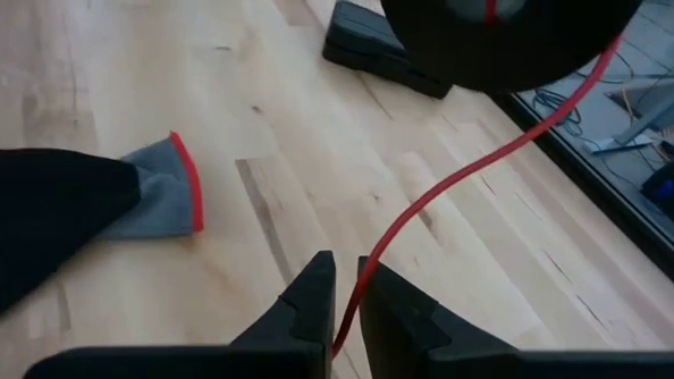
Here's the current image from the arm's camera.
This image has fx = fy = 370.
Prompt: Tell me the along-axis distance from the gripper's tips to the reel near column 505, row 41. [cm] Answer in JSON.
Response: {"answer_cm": 1.5}

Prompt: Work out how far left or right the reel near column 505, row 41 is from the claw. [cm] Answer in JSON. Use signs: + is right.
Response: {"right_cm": 4.3}

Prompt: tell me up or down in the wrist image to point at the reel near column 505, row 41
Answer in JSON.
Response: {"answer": "up"}

